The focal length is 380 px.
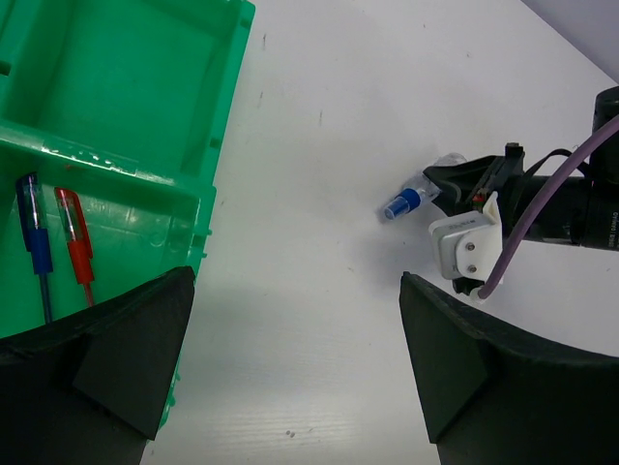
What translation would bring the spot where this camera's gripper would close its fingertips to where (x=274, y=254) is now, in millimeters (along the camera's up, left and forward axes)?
(0, 26, 192)

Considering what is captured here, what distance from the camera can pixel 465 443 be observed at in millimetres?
85

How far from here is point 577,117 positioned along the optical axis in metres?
0.64

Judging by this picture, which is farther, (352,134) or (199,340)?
(352,134)

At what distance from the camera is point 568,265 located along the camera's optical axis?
58.8 centimetres

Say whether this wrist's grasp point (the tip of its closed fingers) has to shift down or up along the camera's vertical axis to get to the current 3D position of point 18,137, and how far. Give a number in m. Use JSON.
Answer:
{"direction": "up", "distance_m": 0.065}

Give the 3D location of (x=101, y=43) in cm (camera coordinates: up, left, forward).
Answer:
(14.3, 15.4, 27.8)

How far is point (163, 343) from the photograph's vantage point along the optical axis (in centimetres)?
12.1

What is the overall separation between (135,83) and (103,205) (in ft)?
0.32

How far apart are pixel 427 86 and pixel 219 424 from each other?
424 millimetres

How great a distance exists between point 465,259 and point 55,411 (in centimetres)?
26.3

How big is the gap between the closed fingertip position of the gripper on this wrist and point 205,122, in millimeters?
158

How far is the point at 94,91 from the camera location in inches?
10.79

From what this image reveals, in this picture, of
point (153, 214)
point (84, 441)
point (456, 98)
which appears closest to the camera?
point (84, 441)

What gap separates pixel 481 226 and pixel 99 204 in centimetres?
27.2

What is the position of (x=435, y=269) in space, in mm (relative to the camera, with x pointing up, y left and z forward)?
(-39, -147, 441)

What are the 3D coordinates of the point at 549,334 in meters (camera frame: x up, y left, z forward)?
(-0.144, -0.351, 0.550)

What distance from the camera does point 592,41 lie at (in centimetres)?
64.0

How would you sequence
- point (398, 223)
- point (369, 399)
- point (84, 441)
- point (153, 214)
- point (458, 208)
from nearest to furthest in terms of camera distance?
point (84, 441) < point (153, 214) < point (458, 208) < point (369, 399) < point (398, 223)

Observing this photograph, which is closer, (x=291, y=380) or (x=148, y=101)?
(x=148, y=101)

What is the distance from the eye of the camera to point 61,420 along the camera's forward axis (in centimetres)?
7.3

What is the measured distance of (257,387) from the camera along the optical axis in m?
0.33

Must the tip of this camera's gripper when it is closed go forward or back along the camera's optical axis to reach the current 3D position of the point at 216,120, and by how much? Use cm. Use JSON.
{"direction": "forward", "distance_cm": 9.2}

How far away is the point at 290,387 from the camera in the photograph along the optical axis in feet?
1.12

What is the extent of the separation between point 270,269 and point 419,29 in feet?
1.14

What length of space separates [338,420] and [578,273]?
0.48m
